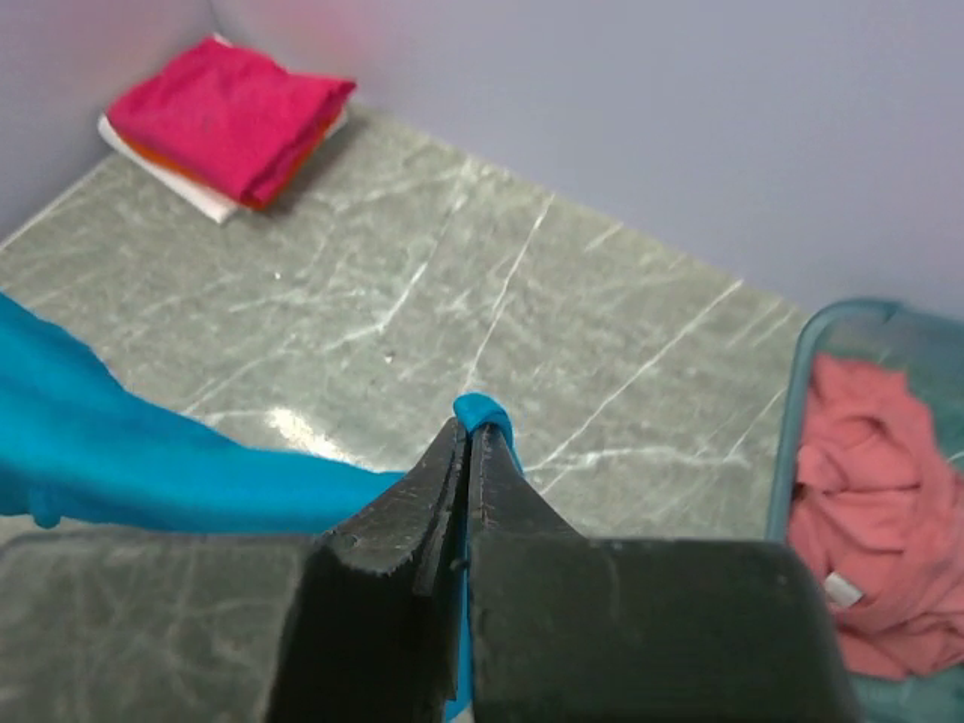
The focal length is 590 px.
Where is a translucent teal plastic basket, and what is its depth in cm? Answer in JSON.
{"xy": [892, 335], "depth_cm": 54.7}
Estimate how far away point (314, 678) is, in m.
0.035
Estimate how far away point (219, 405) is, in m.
0.611
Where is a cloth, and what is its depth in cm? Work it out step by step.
Location: (878, 508)
Endpoints: (876, 366), (876, 675)
Size in the image = 675 - 366 = 309 px
Actual size ≈ 26.3 cm
Depth = focal length · actual size / size in the image = 590 · 26.3 / 309 = 50.2 cm
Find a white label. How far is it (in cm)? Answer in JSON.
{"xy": [841, 591], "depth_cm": 47.0}
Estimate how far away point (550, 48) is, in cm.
57.7
